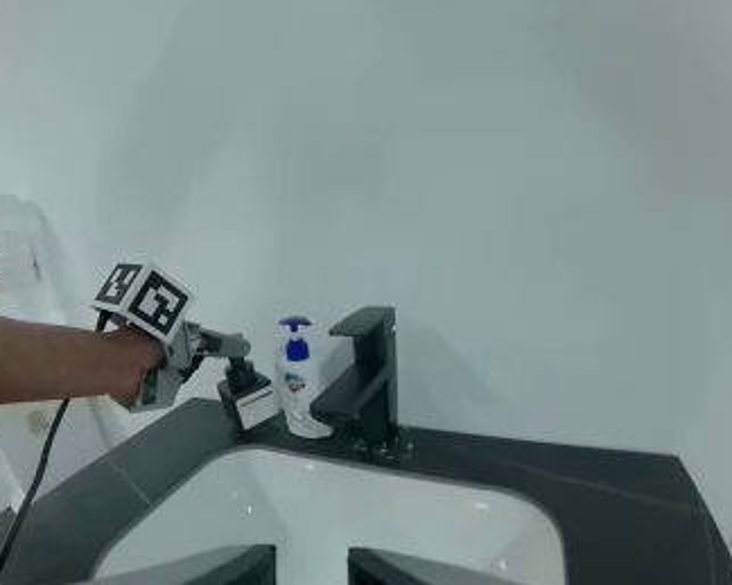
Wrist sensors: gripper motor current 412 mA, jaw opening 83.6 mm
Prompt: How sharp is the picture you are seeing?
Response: It is somewhat soft and blurry, with little fine detail.

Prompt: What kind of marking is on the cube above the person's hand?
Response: Black and white square marker patterns

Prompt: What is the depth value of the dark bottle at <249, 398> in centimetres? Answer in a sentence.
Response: From the viewpoint of this photo, the dark bottle at <249, 398> is 43.1 centimeters away.

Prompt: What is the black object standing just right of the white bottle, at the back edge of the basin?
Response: A faucet

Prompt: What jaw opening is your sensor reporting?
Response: 83.6 mm

